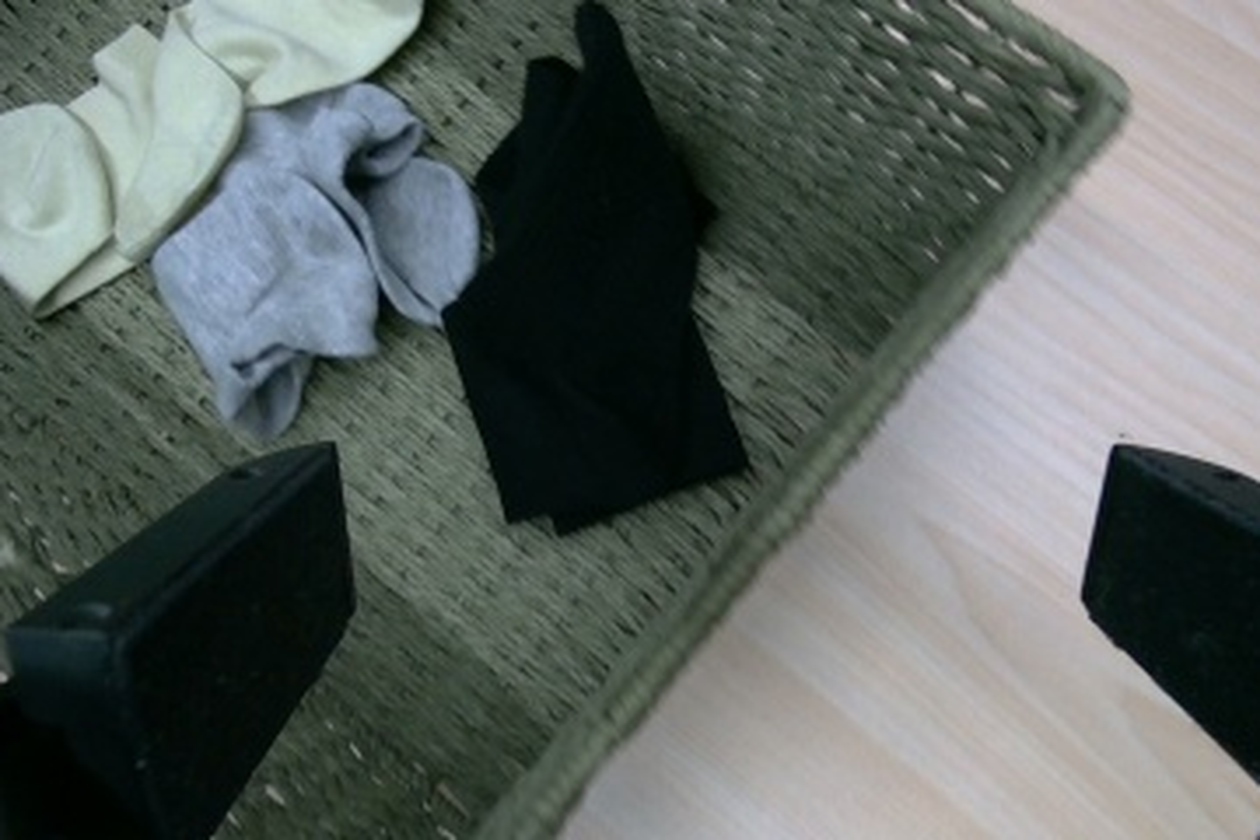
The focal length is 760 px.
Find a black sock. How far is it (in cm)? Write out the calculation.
Pixel: (593, 316)
Edges: (523, 99), (653, 498)
Apparent size = √((653 - 523)² + (498 - 99)²) = 420 px
Real size ≈ 14.7 cm
Depth = focal length · real size / apparent size = 760 · 14.7 / 420 = 26.6 cm
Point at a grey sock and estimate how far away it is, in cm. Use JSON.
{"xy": [302, 246], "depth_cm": 26.8}
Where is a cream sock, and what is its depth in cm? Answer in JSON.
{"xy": [120, 141], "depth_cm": 29.7}
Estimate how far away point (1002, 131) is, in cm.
19.3
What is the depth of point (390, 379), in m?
0.284
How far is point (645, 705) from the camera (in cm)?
15.1
